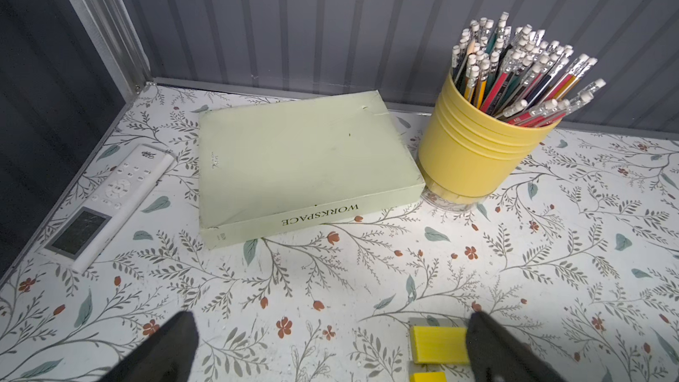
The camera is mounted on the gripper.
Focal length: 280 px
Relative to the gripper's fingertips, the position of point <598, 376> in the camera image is lower.
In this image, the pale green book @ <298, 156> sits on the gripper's left.
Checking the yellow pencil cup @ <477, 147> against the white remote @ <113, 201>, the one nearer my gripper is the yellow pencil cup.
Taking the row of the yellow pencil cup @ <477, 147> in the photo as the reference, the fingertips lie below it.
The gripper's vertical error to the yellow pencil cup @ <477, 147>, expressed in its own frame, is 30 mm down.
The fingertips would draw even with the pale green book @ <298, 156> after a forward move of 269 mm.
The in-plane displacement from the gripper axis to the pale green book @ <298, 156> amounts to 40 mm left and 71 mm down.
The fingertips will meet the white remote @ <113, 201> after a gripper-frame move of 254 mm left, 100 mm down and 216 mm forward.
